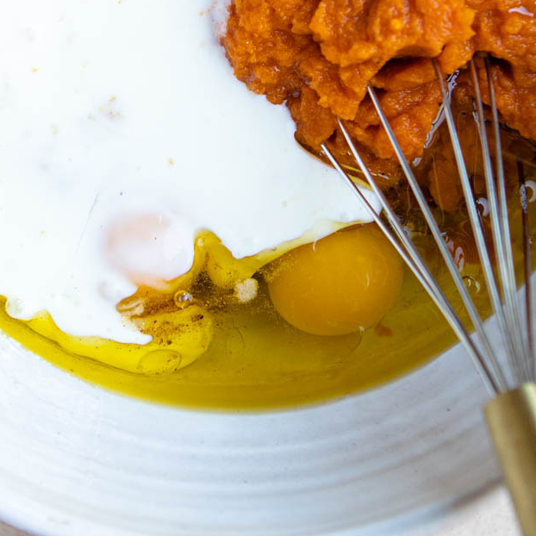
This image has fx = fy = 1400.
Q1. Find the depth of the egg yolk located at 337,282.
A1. about 392 mm

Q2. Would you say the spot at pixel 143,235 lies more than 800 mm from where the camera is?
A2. no

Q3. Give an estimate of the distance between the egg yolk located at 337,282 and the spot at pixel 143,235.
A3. about 56 mm

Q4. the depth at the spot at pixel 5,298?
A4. about 392 mm

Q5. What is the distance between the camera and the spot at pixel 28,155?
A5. about 389 mm

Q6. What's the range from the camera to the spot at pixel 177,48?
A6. about 388 mm

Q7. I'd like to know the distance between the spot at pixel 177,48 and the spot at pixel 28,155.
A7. about 51 mm

